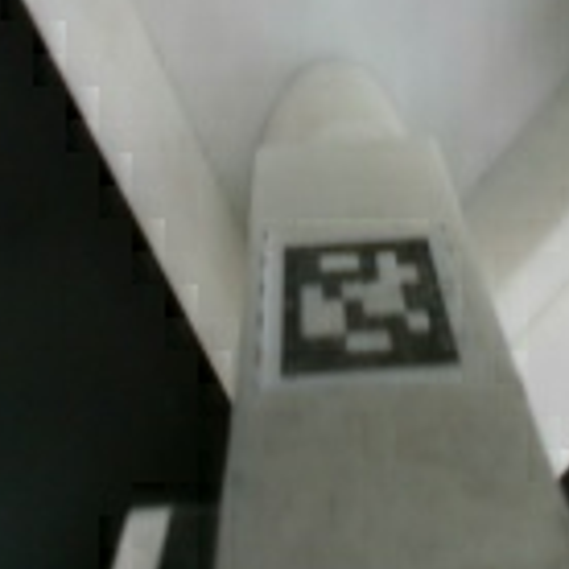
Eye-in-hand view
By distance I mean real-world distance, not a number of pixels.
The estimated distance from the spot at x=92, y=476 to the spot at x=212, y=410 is 1 inch.
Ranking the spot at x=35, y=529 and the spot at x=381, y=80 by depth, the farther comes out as the spot at x=35, y=529.
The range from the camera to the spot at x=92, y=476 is 6 inches.
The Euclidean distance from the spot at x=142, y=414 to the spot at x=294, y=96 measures 2 inches.
